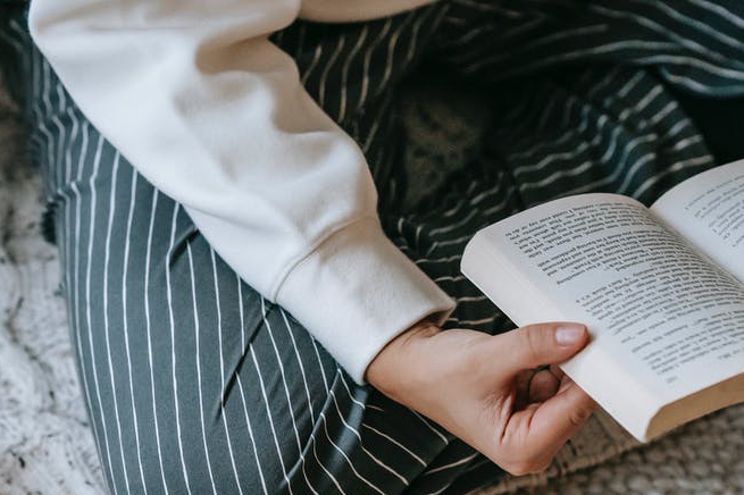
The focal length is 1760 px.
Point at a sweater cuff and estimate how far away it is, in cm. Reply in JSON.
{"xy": [359, 295], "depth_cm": 83.2}
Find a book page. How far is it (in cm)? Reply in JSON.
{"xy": [628, 295], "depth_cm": 77.1}
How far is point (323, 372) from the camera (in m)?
0.874
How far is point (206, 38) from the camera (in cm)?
84.8
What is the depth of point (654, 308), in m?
0.766
